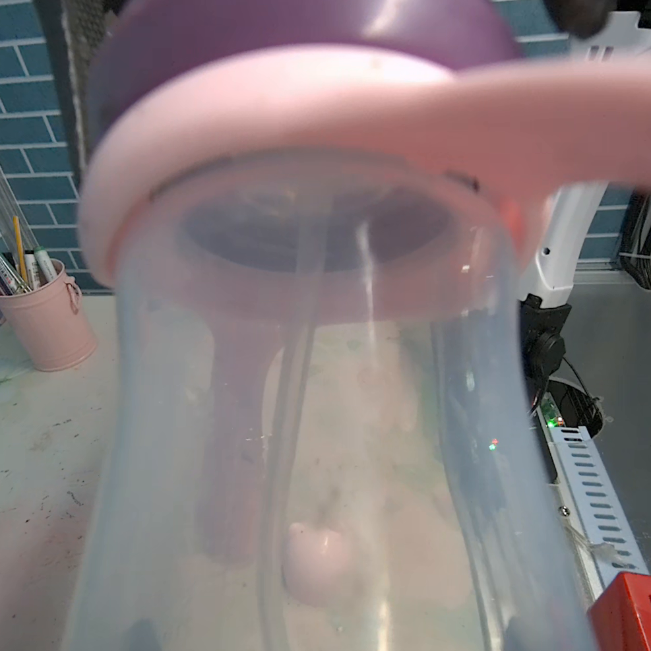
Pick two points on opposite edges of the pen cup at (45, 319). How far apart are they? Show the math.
Physical span ≈ 10.8 cm
Edge pixels: (30, 292), (72, 365)
Span in pixels = sqrt((72 - 30)^2 + (365 - 292)^2) = 84 px
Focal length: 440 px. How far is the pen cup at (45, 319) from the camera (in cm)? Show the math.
Depth = focal length * physical span / span in pixels = 440 * 10.8 / 84 = 56.6 cm
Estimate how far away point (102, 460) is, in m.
0.495
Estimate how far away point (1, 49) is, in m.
0.604
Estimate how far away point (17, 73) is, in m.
0.621
